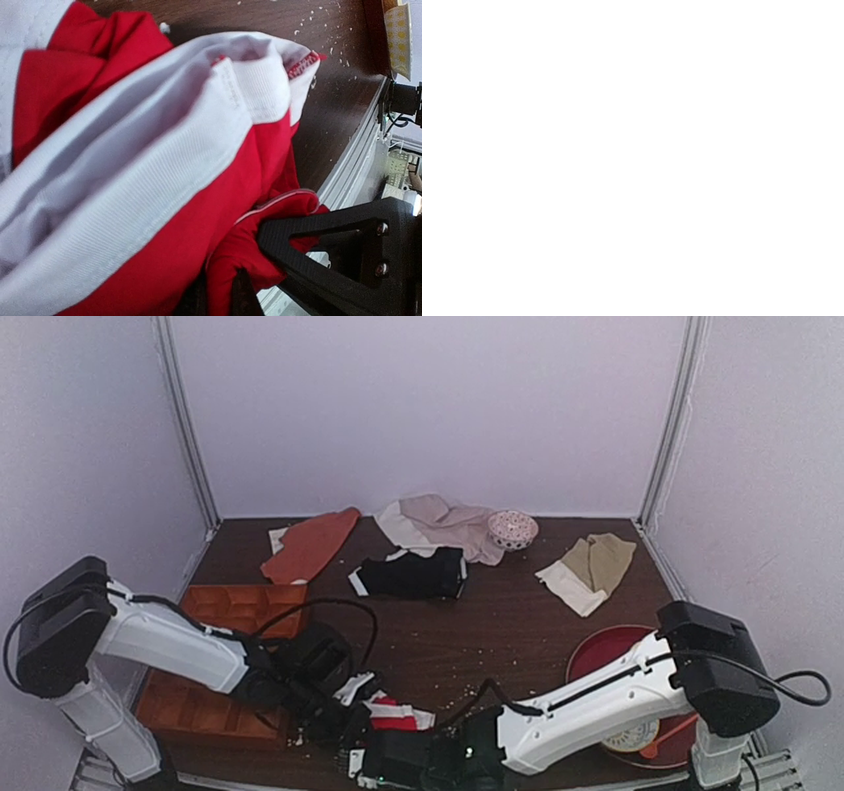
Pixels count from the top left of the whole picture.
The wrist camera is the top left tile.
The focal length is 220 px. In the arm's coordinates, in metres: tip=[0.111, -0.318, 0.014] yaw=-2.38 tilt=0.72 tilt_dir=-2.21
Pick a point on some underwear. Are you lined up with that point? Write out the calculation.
Underwear: at (165, 198)
Where the gripper would land if lowered straight down: (201, 261)
Error right in the picture ≈ -0.025 m
Error up in the picture ≈ 0.054 m
Picture right, in the arm's axes = (cos(yaw), sin(yaw)) = (cos(-2.38), sin(-2.38)) = (-0.724, -0.690)
Picture up, in the arm's axes = (-sin(yaw), cos(yaw)) = (0.690, -0.724)
Move = error right × picture right + error up × picture up = -0.025 × (-0.724, -0.690) + 0.054 × (0.690, -0.724) = (0.055, -0.022) m
Target = tip + move = (0.111, -0.318) + (0.055, -0.022) = (0.166, -0.340) m
Length of the move = √(0.055² + (-0.022)²) = 0.059 m
Lined up (within 0.02 m)? 0.059 ≥ 0.02, so no
